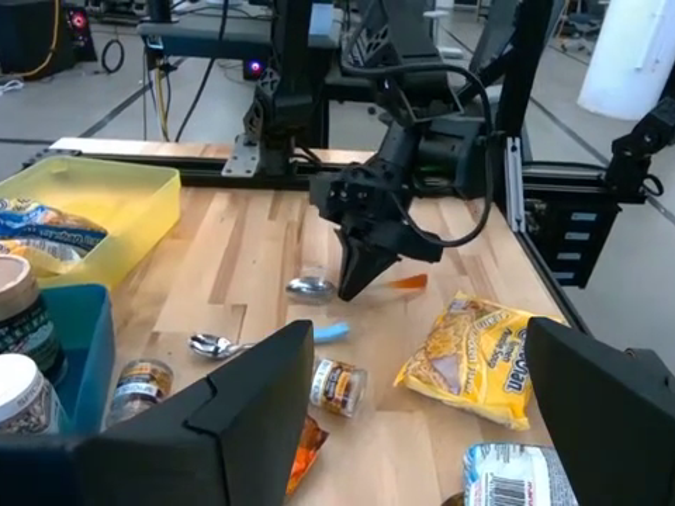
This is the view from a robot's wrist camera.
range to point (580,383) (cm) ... 7.8
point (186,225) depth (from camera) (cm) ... 64.6
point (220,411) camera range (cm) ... 6.5
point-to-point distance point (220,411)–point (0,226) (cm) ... 52.9
